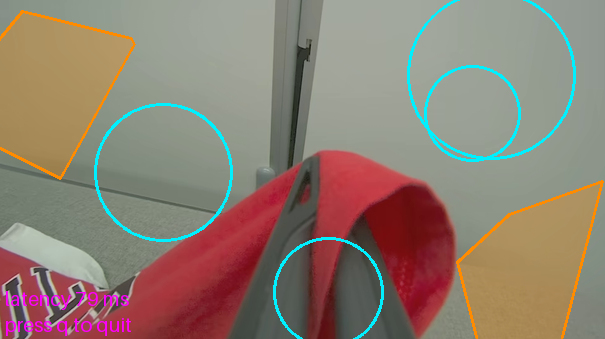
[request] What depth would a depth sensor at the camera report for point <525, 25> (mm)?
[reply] 367 millimeters
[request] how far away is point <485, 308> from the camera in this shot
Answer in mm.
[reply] 291 millimeters
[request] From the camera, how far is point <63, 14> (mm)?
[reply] 503 millimeters
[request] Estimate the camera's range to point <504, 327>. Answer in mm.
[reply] 275 millimeters
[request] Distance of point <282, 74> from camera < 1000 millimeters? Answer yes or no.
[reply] yes
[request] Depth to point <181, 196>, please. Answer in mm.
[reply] 688 millimeters
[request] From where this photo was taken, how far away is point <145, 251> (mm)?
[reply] 309 millimeters
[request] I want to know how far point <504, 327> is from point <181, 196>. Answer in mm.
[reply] 622 millimeters
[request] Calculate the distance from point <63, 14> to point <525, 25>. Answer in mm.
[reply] 716 millimeters
